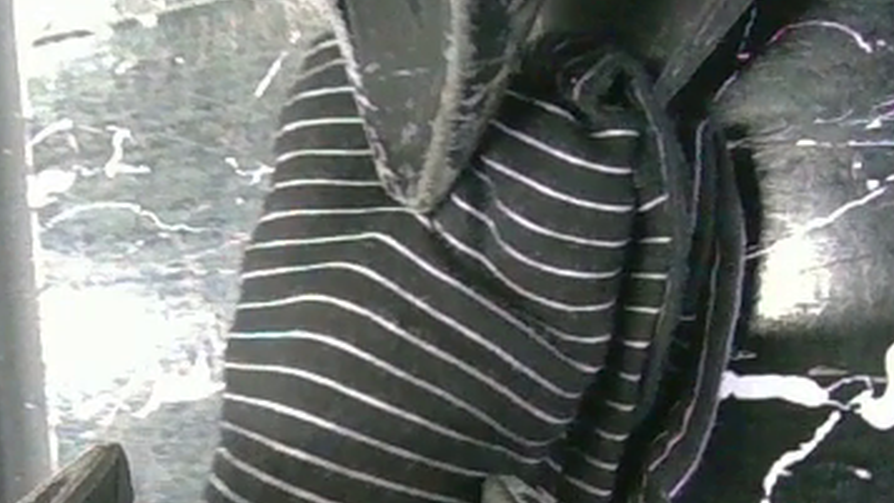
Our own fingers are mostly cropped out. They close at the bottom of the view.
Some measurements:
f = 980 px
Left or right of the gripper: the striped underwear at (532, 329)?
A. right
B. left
A
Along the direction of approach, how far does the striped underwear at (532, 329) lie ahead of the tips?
11 millimeters
